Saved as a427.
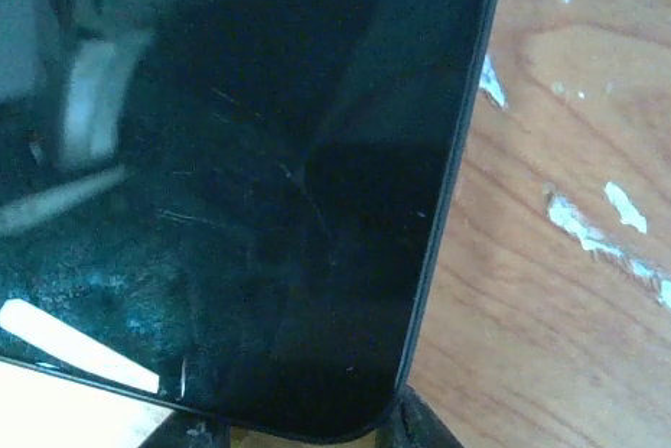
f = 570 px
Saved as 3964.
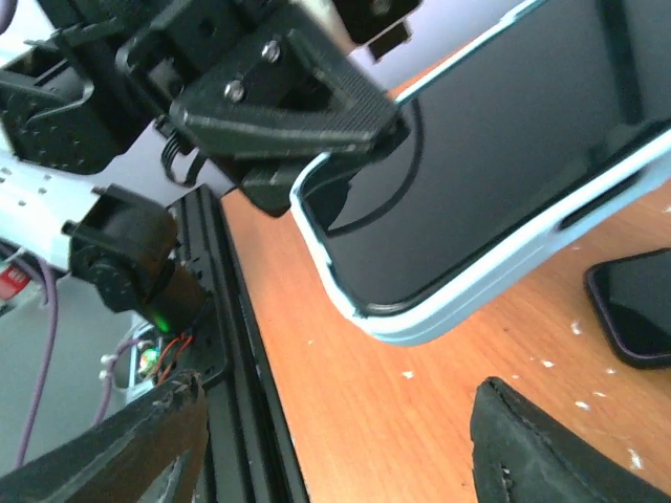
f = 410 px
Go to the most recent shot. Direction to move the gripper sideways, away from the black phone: left.
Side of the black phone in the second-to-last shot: left.
